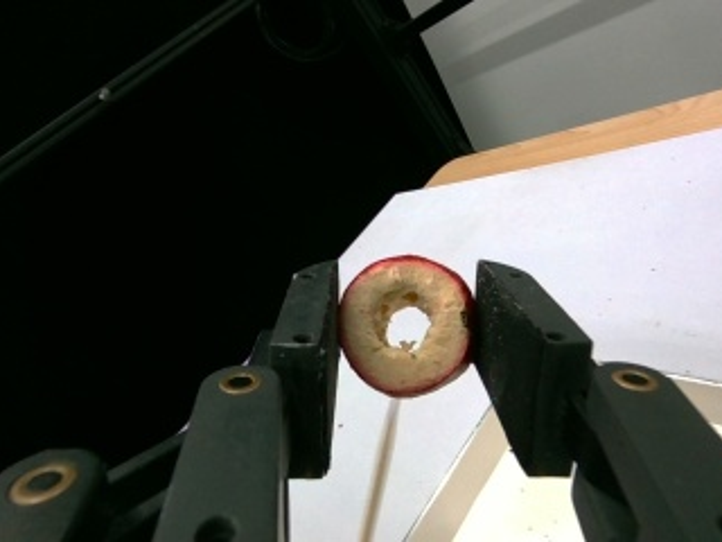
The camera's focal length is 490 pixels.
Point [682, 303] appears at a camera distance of 238 mm.
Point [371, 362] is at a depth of 85 mm.
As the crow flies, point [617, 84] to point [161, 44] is 1119 mm.
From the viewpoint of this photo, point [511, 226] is 395 mm away.
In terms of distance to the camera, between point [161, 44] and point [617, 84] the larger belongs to point [617, 84].
